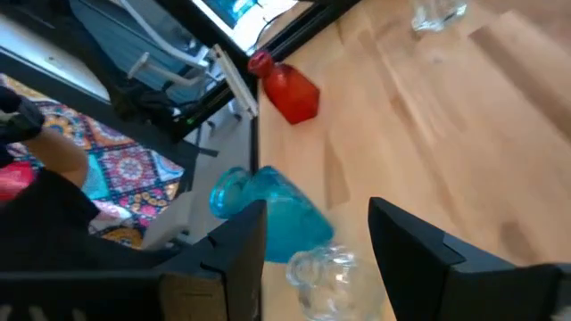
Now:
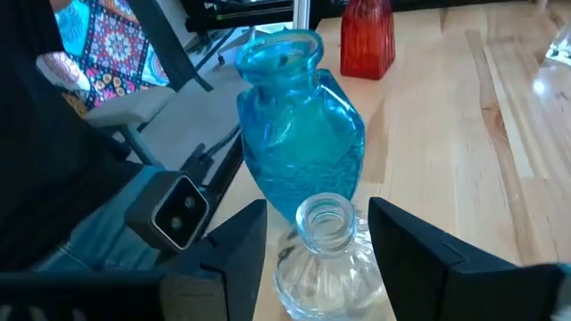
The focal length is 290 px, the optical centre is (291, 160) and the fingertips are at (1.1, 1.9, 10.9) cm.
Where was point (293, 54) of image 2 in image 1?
[240, 179]
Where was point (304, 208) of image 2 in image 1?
[290, 269]
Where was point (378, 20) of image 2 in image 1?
[285, 79]
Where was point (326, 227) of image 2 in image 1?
[303, 271]
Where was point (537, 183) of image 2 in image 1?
[440, 144]
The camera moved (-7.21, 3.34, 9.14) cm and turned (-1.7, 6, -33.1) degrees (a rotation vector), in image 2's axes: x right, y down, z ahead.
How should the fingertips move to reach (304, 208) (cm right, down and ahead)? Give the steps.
In image 1: (290, 269)
Lens distortion: small
With the camera's turn undone = (290, 269) rotated by (1.7, -6, 33.1) degrees = (204, 235)
Shift in x = 204 - 304 = -100 px
Pixels from centre = 204 - 291 = -87 px
Depth = (focal length · move right - pixels from centre · move ahead) / shift = (290 · (-7.21) - (-87) · 9.14) / (-100) = (-2090.9 - (-795.18)) / (-100) = -1295.72 / (-100) = 13.0 cm
Right of the camera = (x - centre x) · depth / focal length = (304 - 291) · 13.0 / 290 = 0.6 cm
Down from the camera = (y - centre y) · depth / focal length = (208 - 160) · 13.0 / 290 = 2.2 cm
From the fingertips = (right, down, depth) - fingertips = (0.6, 2.2, 13.0) - (1.1, 1.9, 10.9) = (-0.5, 0.3, 2.1) cm
Would the fingertips close on that exact spot? no
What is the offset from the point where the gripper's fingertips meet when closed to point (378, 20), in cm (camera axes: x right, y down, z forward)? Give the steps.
In image 1: (285, 79)
Lens distortion: small
With the camera's turn undone = (285, 79) rotated by (1.7, -6, 33.1) degrees = (304, 72)
Shift in x = 304 - 378 = -74 px
Pixels from centre = 304 - 291 = 13 px
Depth = (focal length · move right - pixels from centre · move ahead) / shift = (290 · (-7.21) - 13 · 9.14) / (-74) = (-2090.9 - 118.82) / (-74) = -2209.72 / (-74) = 29.9 cm
Right of the camera ≈ 9.1 cm
Down from the camera ≈ -14.6 cm
From the fingertips = (right, down, depth) - fingertips = (9.1, -14.6, 29.9) - (1.1, 1.9, 10.9) = (8.0, -16.5, 19.0) cm
Would the fingertips close on that exact spot? no
